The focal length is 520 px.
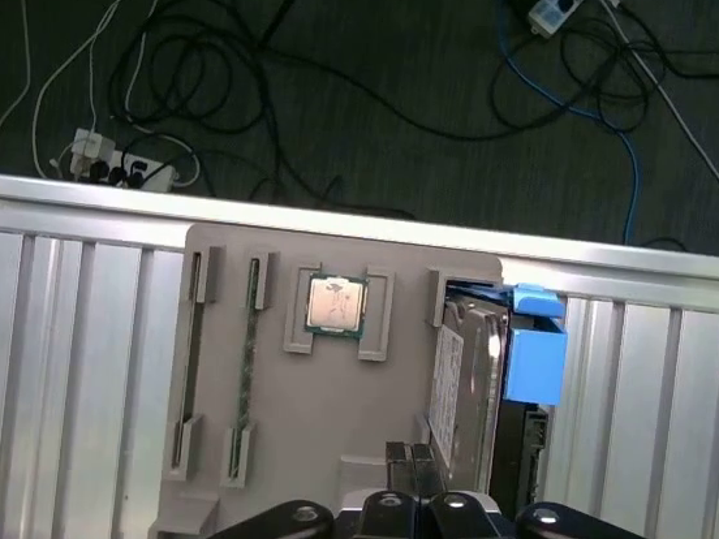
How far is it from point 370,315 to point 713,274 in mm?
231

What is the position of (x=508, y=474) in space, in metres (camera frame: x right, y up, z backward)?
(0.055, -0.075, -0.188)

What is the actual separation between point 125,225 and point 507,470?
0.281 m

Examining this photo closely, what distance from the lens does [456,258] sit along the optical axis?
0.331 metres

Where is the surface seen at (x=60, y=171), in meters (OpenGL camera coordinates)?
(-0.668, 0.220, -1.158)

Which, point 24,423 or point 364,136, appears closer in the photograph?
point 24,423

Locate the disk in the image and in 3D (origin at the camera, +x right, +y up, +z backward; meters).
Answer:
[465, 379], at (0.046, -0.048, -0.224)

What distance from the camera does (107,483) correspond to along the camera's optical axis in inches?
13.51

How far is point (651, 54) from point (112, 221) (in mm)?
1198

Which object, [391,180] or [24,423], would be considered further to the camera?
[391,180]

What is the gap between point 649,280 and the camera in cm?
33.9

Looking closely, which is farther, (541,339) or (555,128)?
(555,128)

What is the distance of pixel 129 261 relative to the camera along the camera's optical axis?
34.2 cm

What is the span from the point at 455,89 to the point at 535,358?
1049 mm

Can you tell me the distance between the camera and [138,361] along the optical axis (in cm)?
34.2

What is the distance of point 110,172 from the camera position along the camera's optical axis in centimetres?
113.3

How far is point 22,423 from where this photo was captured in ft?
1.127

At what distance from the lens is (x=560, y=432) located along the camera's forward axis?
0.339 m
